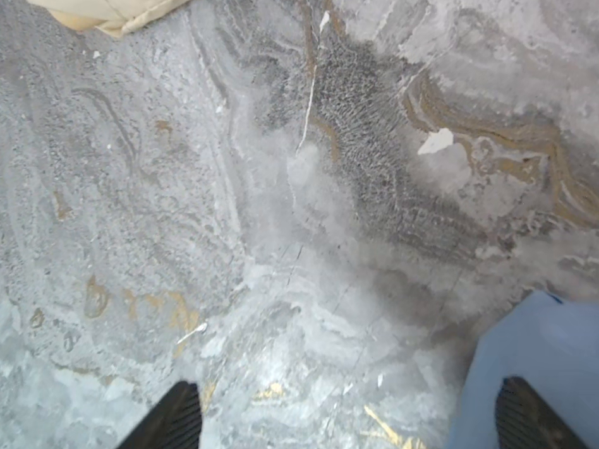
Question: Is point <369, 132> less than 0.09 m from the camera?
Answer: no

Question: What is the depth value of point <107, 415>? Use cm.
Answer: The z-distance from the camera to point <107, 415> is 19.9 cm.

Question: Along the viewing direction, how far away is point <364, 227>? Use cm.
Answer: From the viewpoint of this photo, point <364, 227> is 15.2 cm away.

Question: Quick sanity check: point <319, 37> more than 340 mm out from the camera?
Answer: no

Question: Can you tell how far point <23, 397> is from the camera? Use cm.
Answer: Point <23, 397> appears at a camera distance of 21.7 cm.

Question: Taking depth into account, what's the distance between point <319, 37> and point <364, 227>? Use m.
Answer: distance from point <319, 37> to point <364, 227> is roughly 0.070 m

